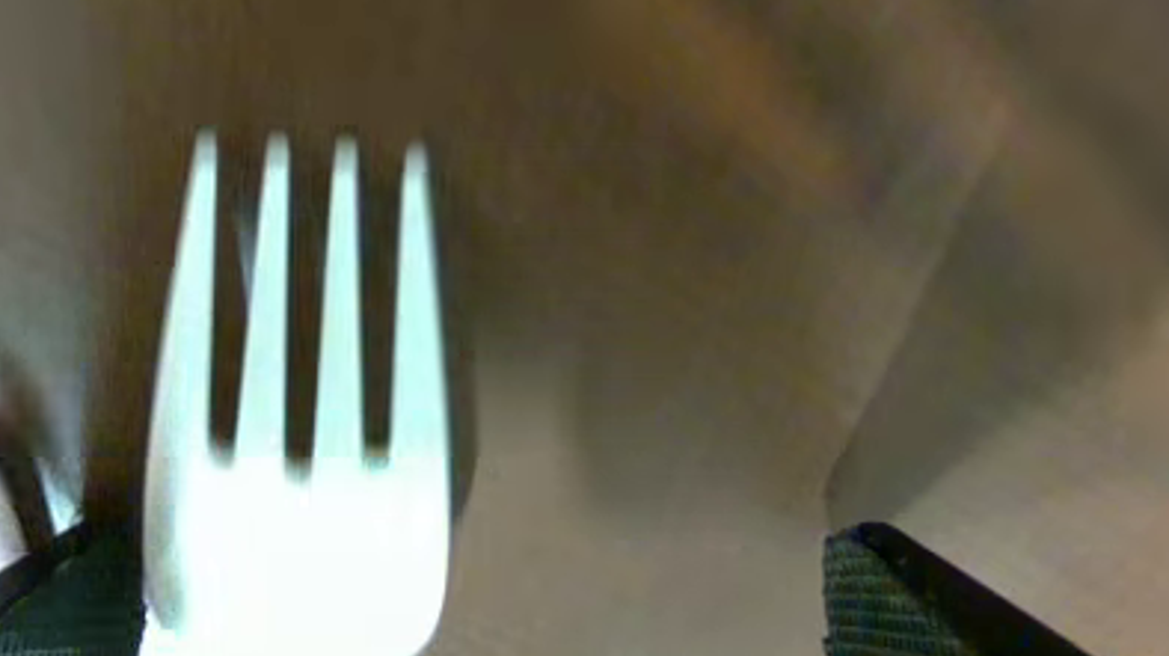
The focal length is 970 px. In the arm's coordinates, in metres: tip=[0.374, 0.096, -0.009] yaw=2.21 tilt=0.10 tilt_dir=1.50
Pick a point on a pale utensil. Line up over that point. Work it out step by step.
Pale utensil: pixel (292, 547)
Spot straight below the gripper: (458, 573)
Error right in the image ≈ -0.015 m
Error up in the image ≈ 0.008 m
Image right, in the arm's axes = (cos(yaw), sin(yaw)) = (cos(2.21), sin(2.21)) = (-0.597, 0.803)
Image up, in the arm's axes = (-sin(yaw), cos(yaw)) = (-0.803, -0.597)
Move = error right × image right + error up × image up = -0.015 × (-0.597, 0.803) + 0.008 × (-0.803, -0.597) = (0.003, -0.017) m
New position = tip + move = (0.374, 0.096) + (0.003, -0.017) = (0.377, 0.079) m
Distance to move = √(0.003² + (-0.017)²) = 0.017 m
Lined up before the move (within 0.02 m)? 0.017 < 0.02, so yes
